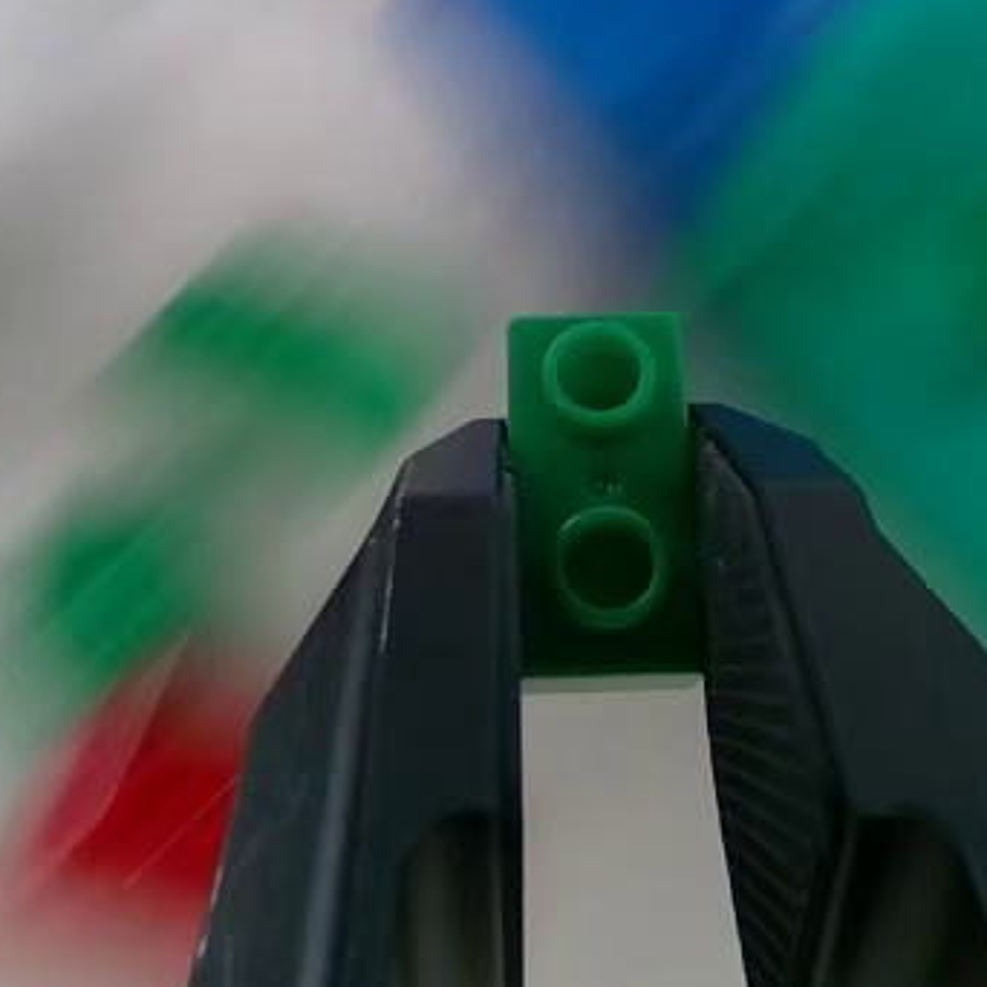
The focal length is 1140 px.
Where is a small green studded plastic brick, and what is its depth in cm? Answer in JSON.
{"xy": [598, 442], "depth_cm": 9.4}
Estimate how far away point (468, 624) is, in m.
0.066
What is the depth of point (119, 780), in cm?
16.5
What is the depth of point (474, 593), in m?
0.068
